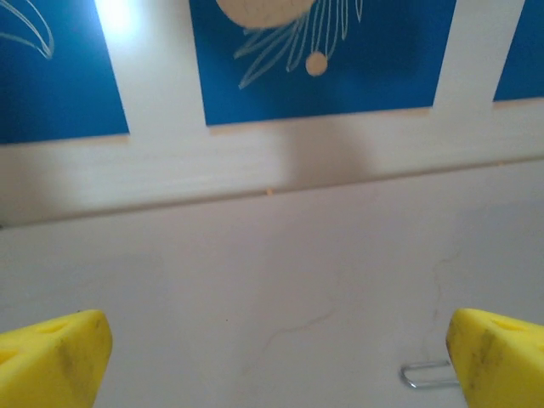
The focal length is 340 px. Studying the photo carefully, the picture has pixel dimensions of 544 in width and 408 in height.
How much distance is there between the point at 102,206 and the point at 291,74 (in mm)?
402

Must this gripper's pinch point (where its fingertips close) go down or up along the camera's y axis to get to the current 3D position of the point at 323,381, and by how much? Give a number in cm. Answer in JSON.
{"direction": "down", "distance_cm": 13.6}

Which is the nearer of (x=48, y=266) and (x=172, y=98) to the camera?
(x=48, y=266)

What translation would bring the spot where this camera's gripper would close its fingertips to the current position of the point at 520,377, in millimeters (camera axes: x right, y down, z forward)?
(49, 1, -26)

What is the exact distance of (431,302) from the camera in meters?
0.395

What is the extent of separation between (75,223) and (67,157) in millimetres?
109

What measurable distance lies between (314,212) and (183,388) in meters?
0.332

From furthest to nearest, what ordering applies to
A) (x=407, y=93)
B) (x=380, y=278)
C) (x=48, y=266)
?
1. (x=407, y=93)
2. (x=48, y=266)
3. (x=380, y=278)

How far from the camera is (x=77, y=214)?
23.51 inches

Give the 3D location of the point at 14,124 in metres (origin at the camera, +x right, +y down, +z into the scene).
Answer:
(-0.394, -0.120, 0.504)

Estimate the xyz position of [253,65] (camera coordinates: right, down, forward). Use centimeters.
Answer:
(-2.9, -21.6, 52.3)

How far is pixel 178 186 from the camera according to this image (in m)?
0.605

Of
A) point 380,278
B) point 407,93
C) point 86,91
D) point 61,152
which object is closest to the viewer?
point 380,278

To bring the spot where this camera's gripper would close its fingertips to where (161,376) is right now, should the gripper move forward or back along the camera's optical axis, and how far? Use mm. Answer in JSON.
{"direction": "forward", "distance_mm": 234}

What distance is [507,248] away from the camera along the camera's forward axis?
1.545 feet

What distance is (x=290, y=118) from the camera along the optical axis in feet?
1.896

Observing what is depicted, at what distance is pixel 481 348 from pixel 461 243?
1.517 ft

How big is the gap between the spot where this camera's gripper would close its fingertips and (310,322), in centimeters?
30.3

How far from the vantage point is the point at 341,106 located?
22.97 inches

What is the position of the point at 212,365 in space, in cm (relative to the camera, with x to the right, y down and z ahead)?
(-6.0, 16.4, 33.6)

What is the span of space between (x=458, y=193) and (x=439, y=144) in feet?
0.370

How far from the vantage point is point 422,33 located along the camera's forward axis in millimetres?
544

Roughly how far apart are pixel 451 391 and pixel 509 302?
15.3 centimetres

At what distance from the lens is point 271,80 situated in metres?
0.540

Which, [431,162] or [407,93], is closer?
[407,93]

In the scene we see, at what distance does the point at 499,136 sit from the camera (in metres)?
0.672

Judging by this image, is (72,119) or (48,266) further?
(72,119)
